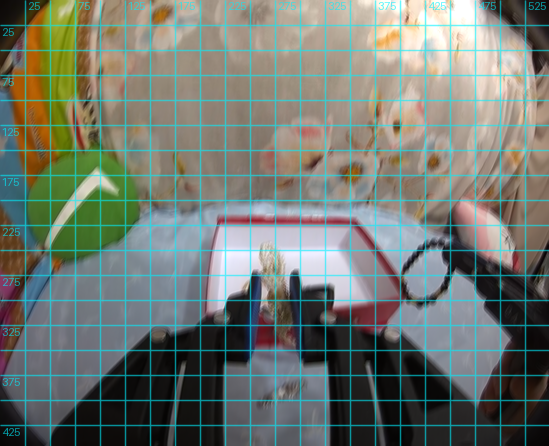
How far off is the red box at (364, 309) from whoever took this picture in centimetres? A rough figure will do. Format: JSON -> {"result_cm": 28}
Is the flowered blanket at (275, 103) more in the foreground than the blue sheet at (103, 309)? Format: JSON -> {"result": false}
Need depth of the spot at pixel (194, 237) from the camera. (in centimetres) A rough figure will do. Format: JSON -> {"result_cm": 50}
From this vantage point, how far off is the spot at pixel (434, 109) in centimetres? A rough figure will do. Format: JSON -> {"result_cm": 42}
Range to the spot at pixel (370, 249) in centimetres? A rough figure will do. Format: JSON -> {"result_cm": 42}
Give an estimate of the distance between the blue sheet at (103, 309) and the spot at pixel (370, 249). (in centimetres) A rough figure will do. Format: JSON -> {"result_cm": 57}
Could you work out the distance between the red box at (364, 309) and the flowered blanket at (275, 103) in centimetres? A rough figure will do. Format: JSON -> {"result_cm": 44}
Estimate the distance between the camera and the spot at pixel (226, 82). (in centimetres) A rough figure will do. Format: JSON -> {"result_cm": 38}
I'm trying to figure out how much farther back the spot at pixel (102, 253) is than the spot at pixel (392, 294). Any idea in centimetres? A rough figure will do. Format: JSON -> {"result_cm": 8}
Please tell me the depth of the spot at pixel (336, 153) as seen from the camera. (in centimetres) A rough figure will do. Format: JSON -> {"result_cm": 52}
